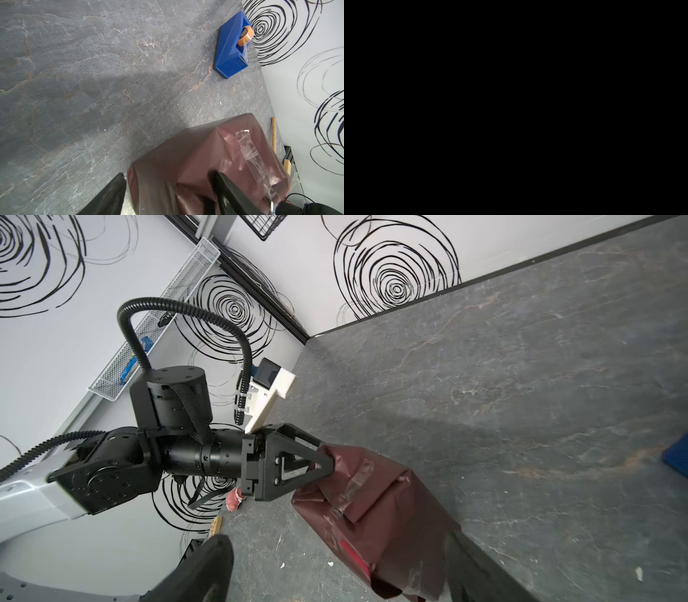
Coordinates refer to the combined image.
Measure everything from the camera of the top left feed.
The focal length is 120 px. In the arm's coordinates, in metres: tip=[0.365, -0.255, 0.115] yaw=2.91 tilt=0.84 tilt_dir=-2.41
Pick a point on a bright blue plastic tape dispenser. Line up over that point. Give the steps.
Bright blue plastic tape dispenser: at (230, 48)
Where the gripper would land: (171, 176)
Gap right in the image ≈ 0.217 m
Gap up in the image ≈ 0.226 m
Image right, in the arm's axes = (cos(yaw), sin(yaw)) = (cos(2.91), sin(2.91)) = (-0.973, 0.230)
Image up, in the arm's axes = (-sin(yaw), cos(yaw)) = (-0.230, -0.973)
Move = gap right * image right + gap up * image up = 0.217 * (-0.973, 0.230) + 0.226 * (-0.230, -0.973) = (-0.263, -0.170) m
Target = tip + move = (0.365, -0.255) + (-0.263, -0.170) = (0.102, -0.425) m
Distance to move = sqrt((-0.263)^2 + (-0.170)^2) = 0.313 m
Already lined up (within 0.02 m)? 0.313 >= 0.02, so no
